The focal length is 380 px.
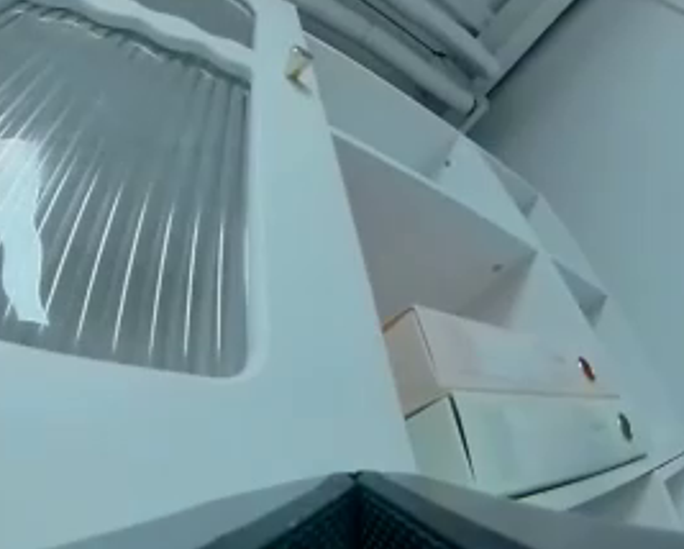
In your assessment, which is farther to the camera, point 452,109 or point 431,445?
point 452,109

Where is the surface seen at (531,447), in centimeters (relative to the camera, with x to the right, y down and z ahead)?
(11.2, 10.2, 20.2)

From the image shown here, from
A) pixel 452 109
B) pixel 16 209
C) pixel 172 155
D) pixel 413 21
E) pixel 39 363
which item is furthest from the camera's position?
pixel 452 109

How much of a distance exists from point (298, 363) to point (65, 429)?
7.5 cm

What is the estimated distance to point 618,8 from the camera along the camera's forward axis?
1.072 m

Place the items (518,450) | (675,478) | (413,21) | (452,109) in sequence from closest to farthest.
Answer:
(518,450) → (675,478) → (413,21) → (452,109)

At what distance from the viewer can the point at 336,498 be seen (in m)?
0.090

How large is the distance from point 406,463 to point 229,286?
0.093 meters

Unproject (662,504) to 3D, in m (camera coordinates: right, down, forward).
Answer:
(0.349, 0.246, 0.308)

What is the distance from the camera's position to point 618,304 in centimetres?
90.9

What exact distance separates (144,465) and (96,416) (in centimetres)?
2.0

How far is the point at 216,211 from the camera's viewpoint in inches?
6.39

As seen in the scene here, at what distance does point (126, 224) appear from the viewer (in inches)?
5.62

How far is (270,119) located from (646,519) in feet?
1.737

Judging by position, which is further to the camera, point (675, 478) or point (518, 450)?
point (675, 478)

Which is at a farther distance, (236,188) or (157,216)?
(236,188)

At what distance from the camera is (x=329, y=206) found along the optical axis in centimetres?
19.1

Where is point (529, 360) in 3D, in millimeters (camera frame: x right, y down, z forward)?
(145, 66, 278)

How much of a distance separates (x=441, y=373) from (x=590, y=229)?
1.087 metres

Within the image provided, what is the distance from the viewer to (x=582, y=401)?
0.273 metres

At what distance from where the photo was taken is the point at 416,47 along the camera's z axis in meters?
1.225

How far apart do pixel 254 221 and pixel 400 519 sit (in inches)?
4.80

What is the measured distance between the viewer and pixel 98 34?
8.26 inches
